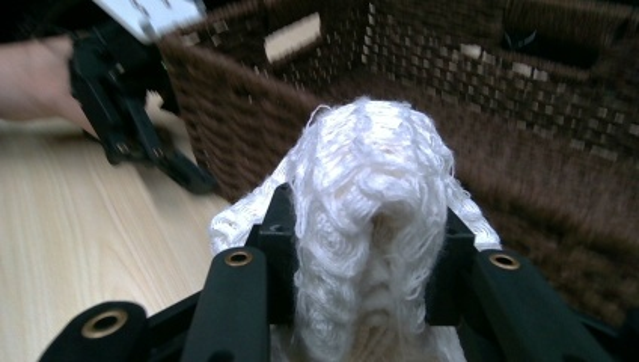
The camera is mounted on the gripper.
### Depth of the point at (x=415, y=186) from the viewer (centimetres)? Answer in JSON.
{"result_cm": 6.7}

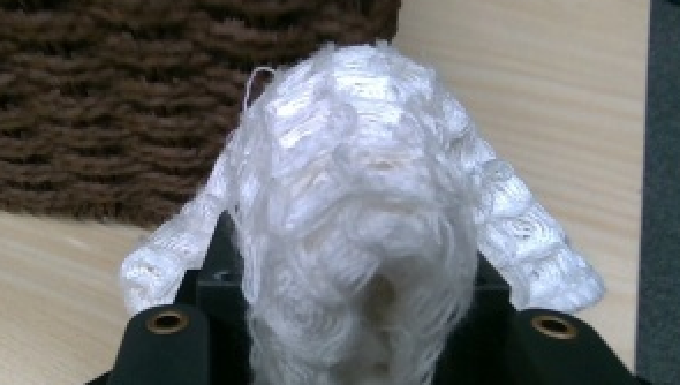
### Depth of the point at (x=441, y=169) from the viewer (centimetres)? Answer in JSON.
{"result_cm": 7.7}

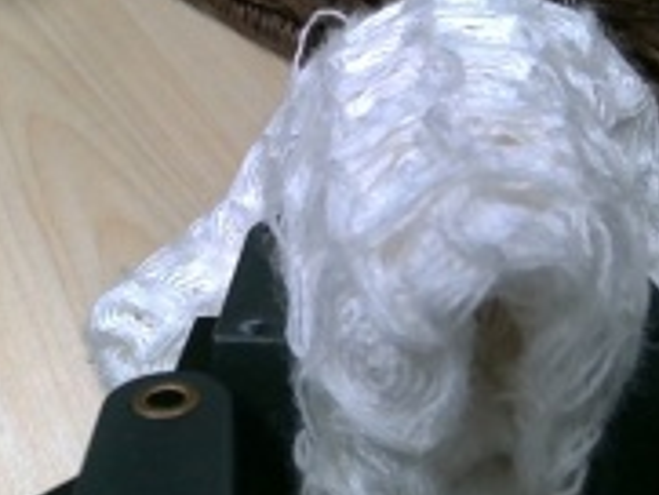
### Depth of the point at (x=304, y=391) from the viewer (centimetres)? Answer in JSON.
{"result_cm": 7.5}

